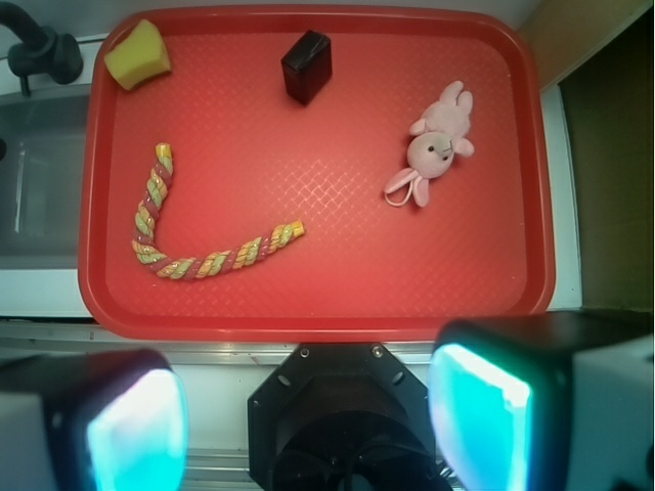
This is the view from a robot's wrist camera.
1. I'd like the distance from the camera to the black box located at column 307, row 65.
25.4 cm.
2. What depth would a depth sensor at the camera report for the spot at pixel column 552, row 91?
30.7 cm.
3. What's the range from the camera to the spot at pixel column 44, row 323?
28.5 cm.
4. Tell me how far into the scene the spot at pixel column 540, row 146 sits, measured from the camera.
28.9 cm.
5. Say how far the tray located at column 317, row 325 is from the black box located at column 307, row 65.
20.4 cm.
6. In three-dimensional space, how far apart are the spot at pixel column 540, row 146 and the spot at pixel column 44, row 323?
47.1 cm.
